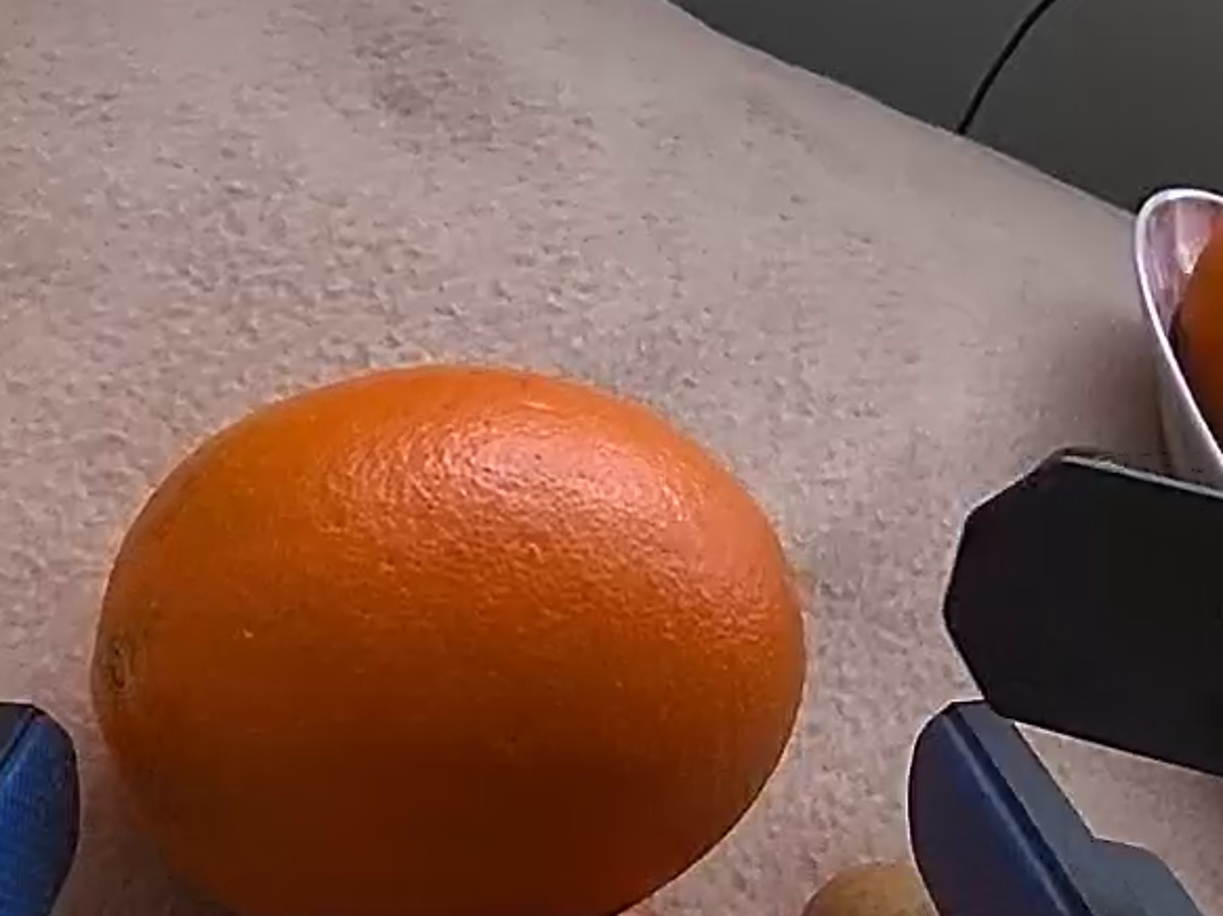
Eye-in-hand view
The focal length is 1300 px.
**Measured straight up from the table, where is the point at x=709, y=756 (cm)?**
Approximately 4.1 cm

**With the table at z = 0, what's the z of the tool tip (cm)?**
Approximately 2.9 cm

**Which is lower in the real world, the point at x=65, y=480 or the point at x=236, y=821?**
The point at x=65, y=480

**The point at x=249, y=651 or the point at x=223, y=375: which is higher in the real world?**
The point at x=249, y=651

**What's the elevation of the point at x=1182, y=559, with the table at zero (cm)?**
Approximately 9.7 cm

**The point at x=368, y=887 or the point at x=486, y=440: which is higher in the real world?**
The point at x=486, y=440

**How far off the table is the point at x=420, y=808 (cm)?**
Approximately 3.9 cm

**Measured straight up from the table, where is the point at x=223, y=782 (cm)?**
Approximately 3.4 cm

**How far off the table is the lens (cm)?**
Approximately 13.9 cm

